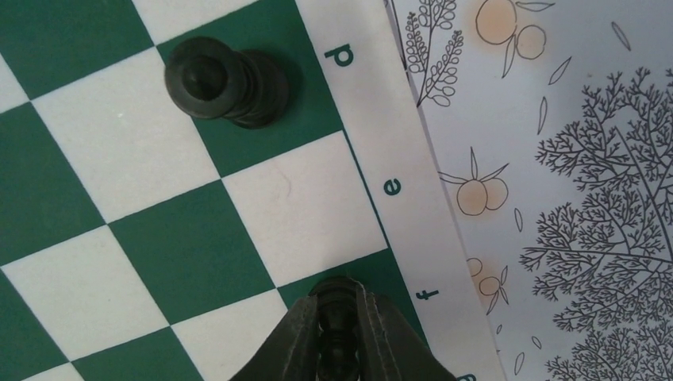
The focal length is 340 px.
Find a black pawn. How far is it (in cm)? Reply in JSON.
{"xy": [225, 83], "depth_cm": 5.3}
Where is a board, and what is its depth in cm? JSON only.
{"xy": [181, 218], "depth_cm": 9.8}
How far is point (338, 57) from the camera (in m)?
0.09
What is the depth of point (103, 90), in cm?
8.8
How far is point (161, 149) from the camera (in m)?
0.09
